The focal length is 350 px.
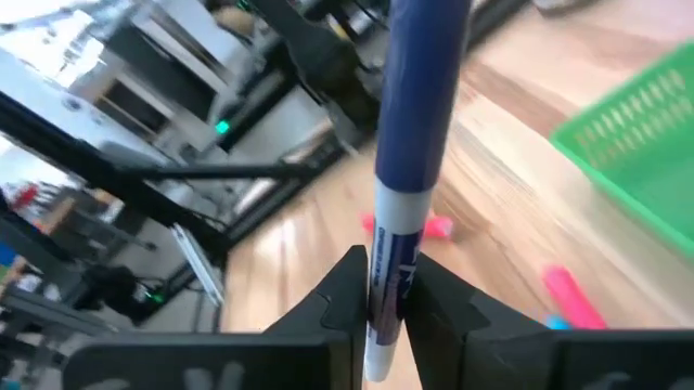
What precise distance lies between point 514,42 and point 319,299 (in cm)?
51.4

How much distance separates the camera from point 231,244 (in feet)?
2.150

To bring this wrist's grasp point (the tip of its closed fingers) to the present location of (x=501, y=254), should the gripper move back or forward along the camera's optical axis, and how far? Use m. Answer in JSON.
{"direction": "forward", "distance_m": 0.193}

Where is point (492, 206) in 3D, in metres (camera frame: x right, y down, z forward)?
(0.139, 0.009, 0.337)

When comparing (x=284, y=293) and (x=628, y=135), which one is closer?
(x=628, y=135)

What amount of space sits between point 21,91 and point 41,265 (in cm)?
360.4

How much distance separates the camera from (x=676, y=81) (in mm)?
247

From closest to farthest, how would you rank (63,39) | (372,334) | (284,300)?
(372,334), (284,300), (63,39)

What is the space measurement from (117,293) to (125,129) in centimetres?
374.1

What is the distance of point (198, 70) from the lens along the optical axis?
3.881m

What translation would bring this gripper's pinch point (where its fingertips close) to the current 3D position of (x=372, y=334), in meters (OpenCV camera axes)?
(-0.004, 0.018, -0.017)

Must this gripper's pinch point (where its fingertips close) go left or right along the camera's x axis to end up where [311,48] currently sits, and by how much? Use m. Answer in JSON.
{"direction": "left", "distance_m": 0.061}

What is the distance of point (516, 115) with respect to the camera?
0.387 meters

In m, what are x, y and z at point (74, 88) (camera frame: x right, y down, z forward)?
(-2.781, -1.100, 3.528)

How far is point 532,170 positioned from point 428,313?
11.94 inches

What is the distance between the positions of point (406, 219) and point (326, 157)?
1.737 feet

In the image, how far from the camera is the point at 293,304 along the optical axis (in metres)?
0.448

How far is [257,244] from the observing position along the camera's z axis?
23.96 inches

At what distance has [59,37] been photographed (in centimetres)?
350.9

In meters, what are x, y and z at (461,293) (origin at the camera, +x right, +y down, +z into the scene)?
(0.023, 0.020, 0.072)

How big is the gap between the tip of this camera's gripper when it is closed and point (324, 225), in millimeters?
400

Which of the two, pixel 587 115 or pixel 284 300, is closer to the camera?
pixel 587 115

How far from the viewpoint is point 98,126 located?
11.287 ft

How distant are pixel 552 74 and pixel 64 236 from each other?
4.318 m

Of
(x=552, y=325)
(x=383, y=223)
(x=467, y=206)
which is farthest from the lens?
(x=467, y=206)

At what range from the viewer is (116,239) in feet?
11.953

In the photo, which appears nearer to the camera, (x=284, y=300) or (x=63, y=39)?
(x=284, y=300)
